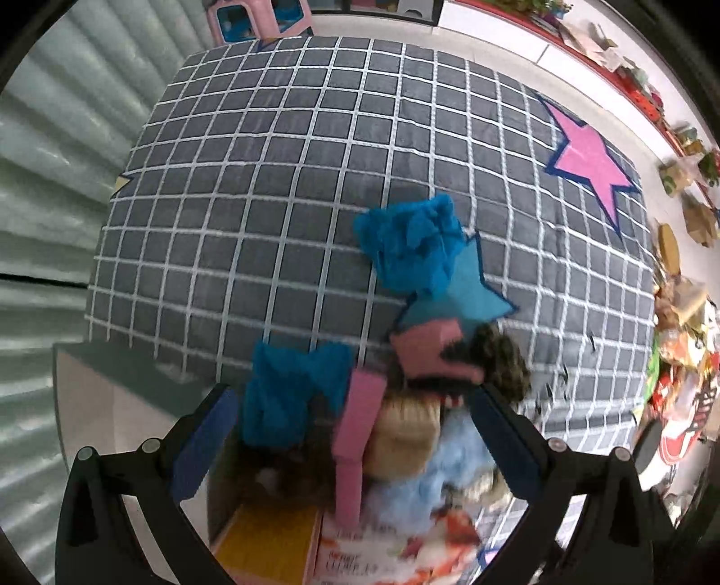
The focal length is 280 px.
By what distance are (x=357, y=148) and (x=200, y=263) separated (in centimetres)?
19.5

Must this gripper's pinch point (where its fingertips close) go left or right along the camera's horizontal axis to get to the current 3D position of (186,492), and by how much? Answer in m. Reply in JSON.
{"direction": "left", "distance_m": 0.049}

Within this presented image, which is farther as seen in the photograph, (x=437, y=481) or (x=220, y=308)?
(x=220, y=308)

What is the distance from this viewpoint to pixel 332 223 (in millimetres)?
247

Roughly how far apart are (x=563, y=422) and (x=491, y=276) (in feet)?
0.69

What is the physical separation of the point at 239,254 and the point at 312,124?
16.2cm

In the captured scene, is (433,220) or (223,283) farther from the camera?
(223,283)

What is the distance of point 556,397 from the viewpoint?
0.25 m

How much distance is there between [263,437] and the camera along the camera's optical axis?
20.6 cm

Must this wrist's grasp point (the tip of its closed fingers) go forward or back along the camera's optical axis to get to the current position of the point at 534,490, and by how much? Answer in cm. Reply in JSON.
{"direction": "back", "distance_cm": 7.9}

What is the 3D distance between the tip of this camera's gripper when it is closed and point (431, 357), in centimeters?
9.2

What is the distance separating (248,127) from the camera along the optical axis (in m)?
0.25

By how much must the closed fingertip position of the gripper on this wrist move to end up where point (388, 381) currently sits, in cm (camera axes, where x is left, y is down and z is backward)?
(-3.1, 3.2, -10.9)

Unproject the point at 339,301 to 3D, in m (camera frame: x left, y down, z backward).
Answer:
(0.012, -0.005, -0.244)

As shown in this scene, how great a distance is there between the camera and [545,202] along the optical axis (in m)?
0.26

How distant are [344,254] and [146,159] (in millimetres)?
305

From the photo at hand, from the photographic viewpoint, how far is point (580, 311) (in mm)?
254

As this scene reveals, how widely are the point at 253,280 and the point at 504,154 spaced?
31.8 cm

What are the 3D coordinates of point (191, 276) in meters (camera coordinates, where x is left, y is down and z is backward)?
(0.160, -0.030, -0.240)

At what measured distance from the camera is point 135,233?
24.8 cm

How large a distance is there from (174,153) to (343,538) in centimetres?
45.2

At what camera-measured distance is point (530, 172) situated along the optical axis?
10.23 inches

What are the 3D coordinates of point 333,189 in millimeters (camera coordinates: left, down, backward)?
(19, -113, -249)

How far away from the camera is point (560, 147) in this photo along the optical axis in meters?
0.26
